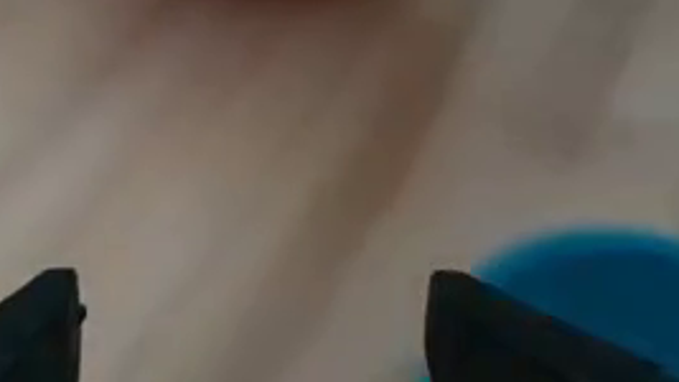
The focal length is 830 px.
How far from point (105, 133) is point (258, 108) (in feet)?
0.244

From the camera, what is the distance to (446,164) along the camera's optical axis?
0.400 m

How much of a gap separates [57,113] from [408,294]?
180mm

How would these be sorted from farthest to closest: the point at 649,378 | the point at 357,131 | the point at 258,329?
the point at 357,131 → the point at 258,329 → the point at 649,378

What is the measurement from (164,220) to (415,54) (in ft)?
0.536

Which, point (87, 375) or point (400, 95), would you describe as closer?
point (87, 375)

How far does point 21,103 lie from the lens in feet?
1.221

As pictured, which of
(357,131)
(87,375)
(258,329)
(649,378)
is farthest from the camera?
(357,131)

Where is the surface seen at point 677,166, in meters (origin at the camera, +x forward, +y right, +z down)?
(0.425, 0.158, -0.012)

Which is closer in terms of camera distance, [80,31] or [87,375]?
[87,375]

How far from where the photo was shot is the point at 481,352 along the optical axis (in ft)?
0.309

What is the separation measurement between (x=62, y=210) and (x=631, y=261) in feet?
0.739

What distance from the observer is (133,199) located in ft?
1.170

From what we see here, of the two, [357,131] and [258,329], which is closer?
[258,329]

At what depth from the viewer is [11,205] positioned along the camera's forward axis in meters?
0.343

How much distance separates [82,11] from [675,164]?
11.86 inches

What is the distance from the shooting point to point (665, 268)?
31.7 cm

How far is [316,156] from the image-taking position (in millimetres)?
388

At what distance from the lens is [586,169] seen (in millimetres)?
414

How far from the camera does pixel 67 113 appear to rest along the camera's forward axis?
374mm

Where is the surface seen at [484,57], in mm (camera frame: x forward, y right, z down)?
(443, 72, -69)

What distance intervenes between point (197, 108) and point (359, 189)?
0.283 feet

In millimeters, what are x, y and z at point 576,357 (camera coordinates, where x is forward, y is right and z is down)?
(86, 22, 16)
